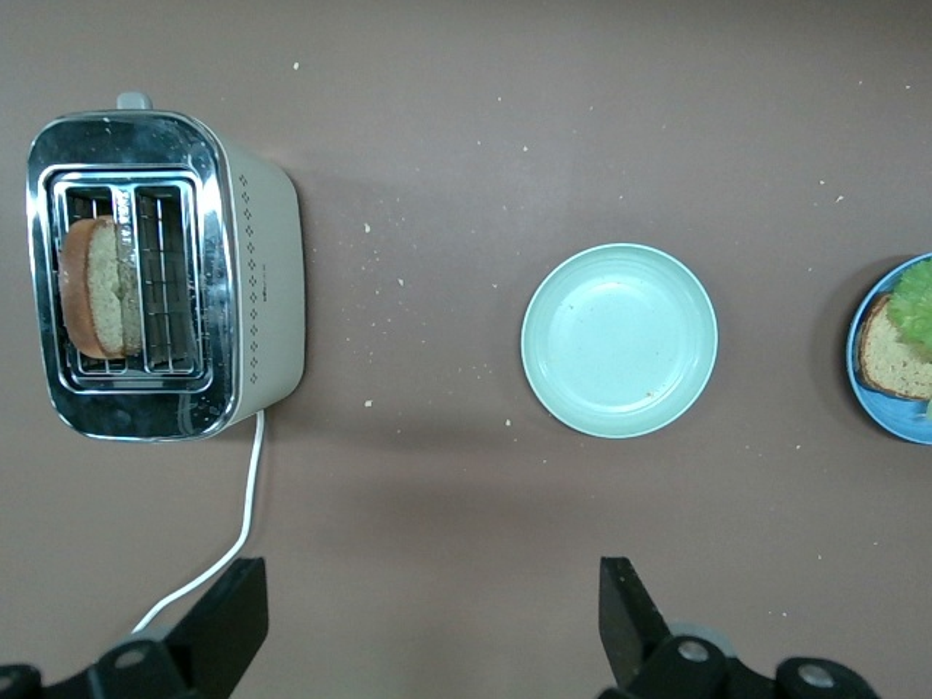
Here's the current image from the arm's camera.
* **the toaster at 163,277 distance (gripper tips):** 38.9 centimeters
